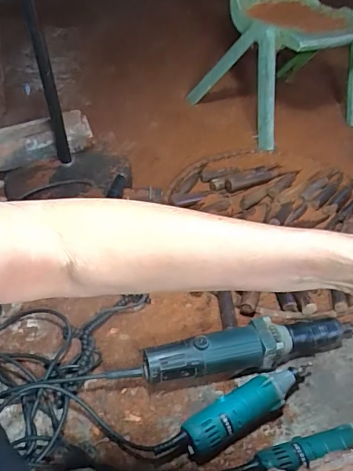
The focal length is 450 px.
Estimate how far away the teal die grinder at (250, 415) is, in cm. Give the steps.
Edge pixels: (187, 446), (304, 369)
True size ≈ 20.3 cm
Size in pixels = √((304 - 187)² + (446 - 369)²) = 140 px
Distance = focal length · true size / size in pixels = 450 · 20.3 / 140 = 65.2 cm
